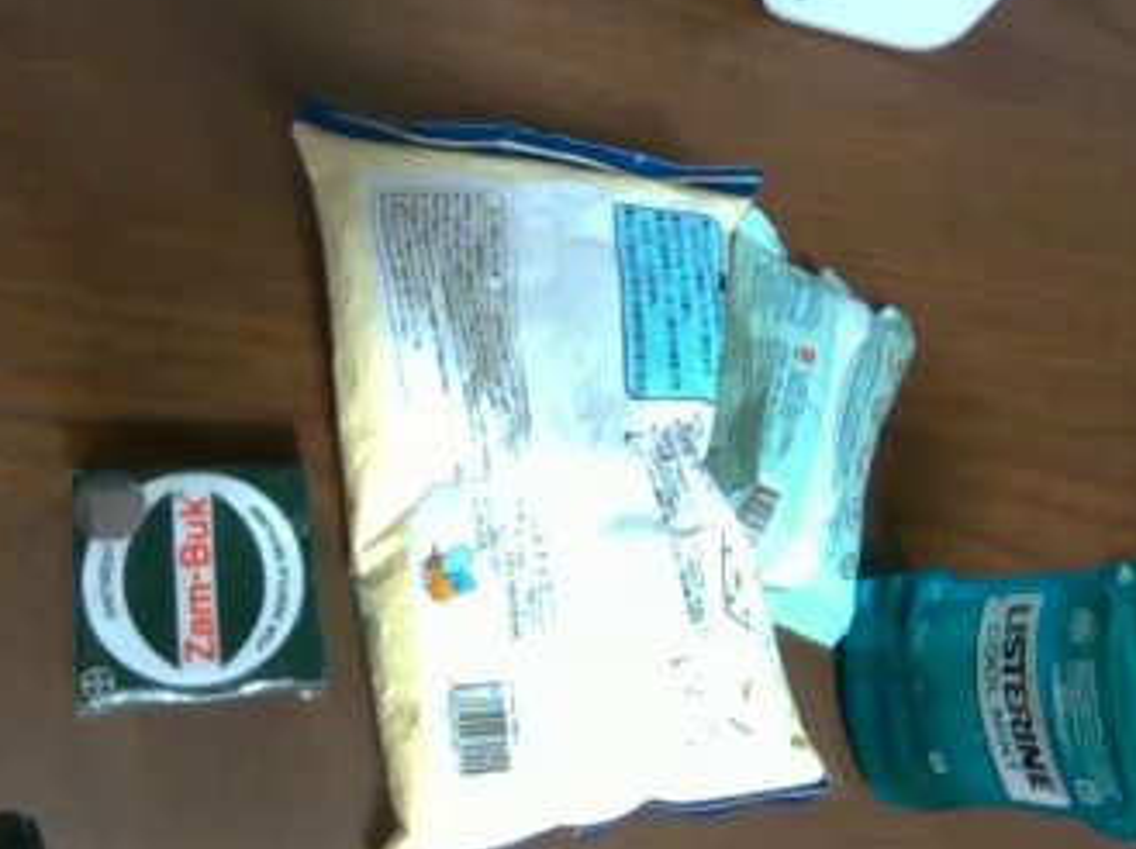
For the square green Zam-Buk tin seen at (191,536) to come early in a sideways sweep across the picture, which side should the sweep start on, right or left?
Answer:
left
If I push the soft teal wipes pack from its left side, will it move away from the centre or toward the centre of the photo?
Answer:
away from the centre
If this photo were flipped top to bottom, would the teal mouthwash bottle seen at (1079,695) appear to the left or right of the soft teal wipes pack?
Answer:
right
Moving your eyes downward from the top of the picture, which do you hit first: the soft teal wipes pack or the teal mouthwash bottle seen at (1079,695)?
Answer:
the soft teal wipes pack
